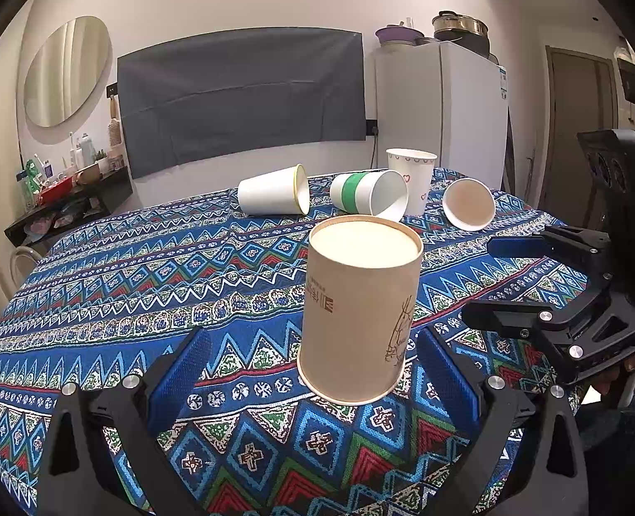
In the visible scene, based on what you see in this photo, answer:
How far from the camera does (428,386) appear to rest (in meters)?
0.131

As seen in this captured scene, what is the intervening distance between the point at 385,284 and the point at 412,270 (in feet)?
0.046

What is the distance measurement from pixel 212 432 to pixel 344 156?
4.219 feet

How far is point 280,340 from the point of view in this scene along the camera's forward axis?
170 millimetres

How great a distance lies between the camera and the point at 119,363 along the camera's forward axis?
139 millimetres

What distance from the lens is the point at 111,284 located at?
0.226 m

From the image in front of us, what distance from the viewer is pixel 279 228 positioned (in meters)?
0.328

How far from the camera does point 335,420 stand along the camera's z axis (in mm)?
118

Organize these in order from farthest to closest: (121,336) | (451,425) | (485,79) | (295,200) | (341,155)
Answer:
(341,155) → (485,79) → (295,200) → (121,336) → (451,425)

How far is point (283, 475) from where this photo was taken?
0.294 ft

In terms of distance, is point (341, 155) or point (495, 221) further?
point (341, 155)

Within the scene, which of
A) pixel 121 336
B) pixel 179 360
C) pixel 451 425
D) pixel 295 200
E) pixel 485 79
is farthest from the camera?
pixel 485 79

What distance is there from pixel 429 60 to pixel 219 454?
3.853 feet

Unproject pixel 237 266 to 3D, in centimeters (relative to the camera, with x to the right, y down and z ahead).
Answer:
(-7.9, 0.8, 24.5)

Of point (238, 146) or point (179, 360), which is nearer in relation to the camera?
point (179, 360)

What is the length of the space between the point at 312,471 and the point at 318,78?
51.08 inches

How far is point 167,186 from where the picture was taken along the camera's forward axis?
98.9 centimetres

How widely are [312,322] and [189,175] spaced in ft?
3.711

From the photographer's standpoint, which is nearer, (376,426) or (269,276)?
(376,426)

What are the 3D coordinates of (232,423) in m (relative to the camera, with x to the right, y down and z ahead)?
(-0.046, 0.092, 0.114)

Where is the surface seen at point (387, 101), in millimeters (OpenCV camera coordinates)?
(347, -767, 1050)

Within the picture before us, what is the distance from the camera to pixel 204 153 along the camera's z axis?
98.5cm

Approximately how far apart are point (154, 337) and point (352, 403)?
0.156m
